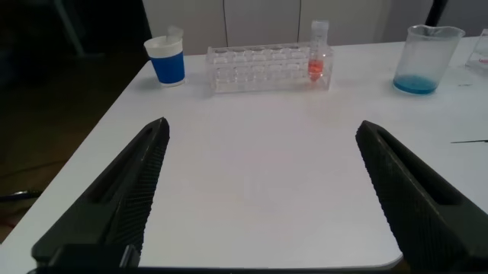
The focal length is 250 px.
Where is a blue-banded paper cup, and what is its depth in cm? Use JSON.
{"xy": [163, 46], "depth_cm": 48.2}
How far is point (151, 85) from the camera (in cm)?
55.2
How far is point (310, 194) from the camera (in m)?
0.287
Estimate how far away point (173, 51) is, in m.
0.495
